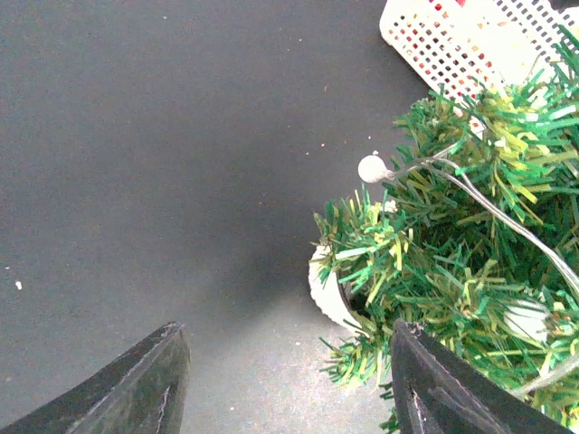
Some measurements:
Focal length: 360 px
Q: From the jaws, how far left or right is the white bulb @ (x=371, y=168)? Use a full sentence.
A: Lining my fingers up with the white bulb @ (x=371, y=168) takes a sideways move of 4.4 centimeters to the right.
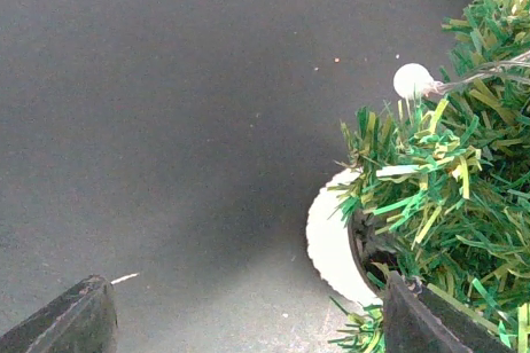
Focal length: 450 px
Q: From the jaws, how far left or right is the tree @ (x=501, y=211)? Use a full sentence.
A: Lining my fingers up with the tree @ (x=501, y=211) takes a sideways move of 6.6 centimeters to the right.
